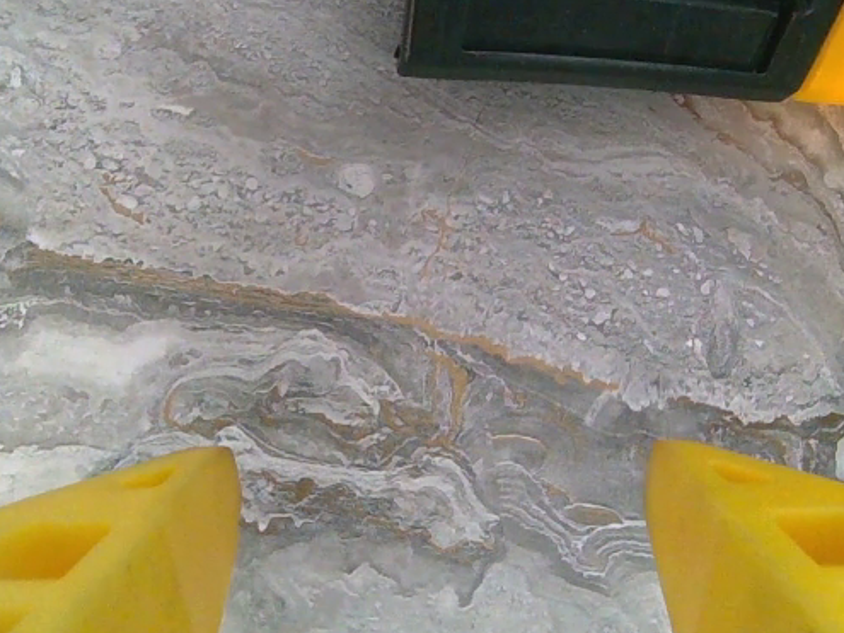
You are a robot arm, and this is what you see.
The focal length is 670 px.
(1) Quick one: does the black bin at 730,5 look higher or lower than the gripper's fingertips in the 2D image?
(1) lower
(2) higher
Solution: (2)
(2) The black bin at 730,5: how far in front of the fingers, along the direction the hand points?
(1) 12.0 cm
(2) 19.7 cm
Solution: (1)
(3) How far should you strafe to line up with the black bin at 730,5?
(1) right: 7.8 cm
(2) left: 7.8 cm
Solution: (1)
